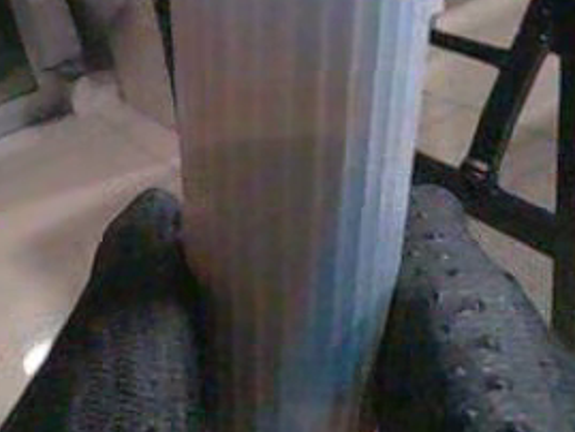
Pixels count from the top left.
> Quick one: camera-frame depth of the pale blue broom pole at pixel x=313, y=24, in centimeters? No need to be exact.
That's 6 centimeters.
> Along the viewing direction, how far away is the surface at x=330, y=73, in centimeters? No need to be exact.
That's 6 centimeters.
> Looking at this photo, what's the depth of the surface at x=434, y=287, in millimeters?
Roughly 79 millimeters.
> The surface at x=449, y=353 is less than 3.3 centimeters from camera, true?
nope
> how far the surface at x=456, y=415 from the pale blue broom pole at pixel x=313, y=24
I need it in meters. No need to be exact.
Around 0.03 meters, point to point.
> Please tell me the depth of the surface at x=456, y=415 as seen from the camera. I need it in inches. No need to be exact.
That's 3 inches.
